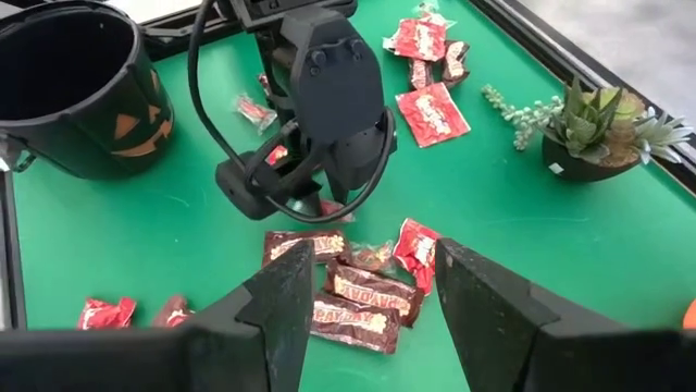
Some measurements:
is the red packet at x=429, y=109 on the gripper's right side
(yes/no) yes
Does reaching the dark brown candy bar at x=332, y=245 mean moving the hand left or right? left
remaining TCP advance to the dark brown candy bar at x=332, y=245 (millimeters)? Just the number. 228
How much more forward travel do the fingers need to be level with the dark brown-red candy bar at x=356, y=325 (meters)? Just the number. 0.166
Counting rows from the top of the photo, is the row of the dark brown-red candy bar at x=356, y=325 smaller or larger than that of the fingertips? larger
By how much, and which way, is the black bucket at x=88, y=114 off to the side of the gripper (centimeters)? 24.6 left
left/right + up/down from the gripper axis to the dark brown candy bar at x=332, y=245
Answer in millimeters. 26 left, 122 down
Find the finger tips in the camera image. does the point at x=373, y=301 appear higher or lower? lower
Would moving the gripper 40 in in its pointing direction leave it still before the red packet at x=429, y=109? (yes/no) no
